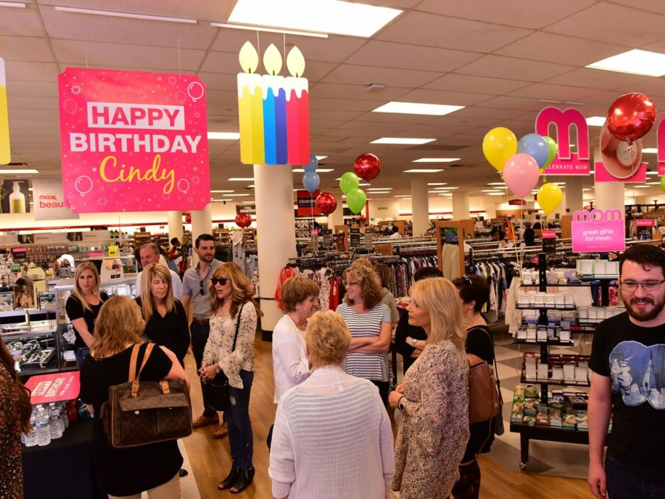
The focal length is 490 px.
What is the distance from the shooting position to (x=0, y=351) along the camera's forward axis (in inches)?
78.4

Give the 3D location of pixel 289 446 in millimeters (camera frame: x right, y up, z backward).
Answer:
(-150, -682, -1703)

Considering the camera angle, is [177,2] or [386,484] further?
[177,2]

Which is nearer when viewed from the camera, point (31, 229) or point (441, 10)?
point (441, 10)

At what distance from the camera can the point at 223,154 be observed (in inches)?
387

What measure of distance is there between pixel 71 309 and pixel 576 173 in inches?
254

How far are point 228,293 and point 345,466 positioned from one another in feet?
6.34

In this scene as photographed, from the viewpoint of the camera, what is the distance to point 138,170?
289 centimetres

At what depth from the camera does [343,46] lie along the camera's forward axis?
4086 millimetres

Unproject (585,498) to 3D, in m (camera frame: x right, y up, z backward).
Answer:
(1.67, -1.64, -3.22)

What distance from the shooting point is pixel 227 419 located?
139 inches

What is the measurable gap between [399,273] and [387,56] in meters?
3.19

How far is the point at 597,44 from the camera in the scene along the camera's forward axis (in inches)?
170

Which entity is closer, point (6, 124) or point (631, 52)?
point (6, 124)

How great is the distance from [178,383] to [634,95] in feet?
16.6

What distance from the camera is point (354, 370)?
3281 millimetres

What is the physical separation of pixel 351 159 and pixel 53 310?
8.56 meters

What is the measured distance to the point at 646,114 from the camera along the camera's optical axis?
4.83 metres

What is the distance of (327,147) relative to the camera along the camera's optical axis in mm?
9618

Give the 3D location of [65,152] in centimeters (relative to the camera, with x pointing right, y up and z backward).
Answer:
(-150, 54, -276)

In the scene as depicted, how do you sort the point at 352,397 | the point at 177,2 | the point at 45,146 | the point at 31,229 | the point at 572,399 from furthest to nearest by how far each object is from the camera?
1. the point at 31,229
2. the point at 45,146
3. the point at 572,399
4. the point at 177,2
5. the point at 352,397

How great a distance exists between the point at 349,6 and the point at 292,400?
2774 millimetres

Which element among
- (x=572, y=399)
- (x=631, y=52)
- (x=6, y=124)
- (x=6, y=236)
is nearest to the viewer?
(x=6, y=124)
